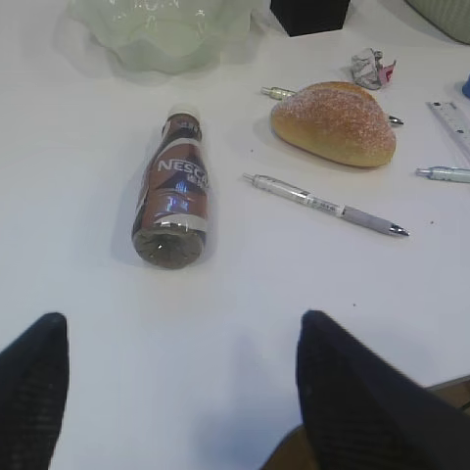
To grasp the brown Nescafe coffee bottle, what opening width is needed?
about 0.051 m
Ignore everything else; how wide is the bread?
about 0.070 m
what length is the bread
about 0.105 m
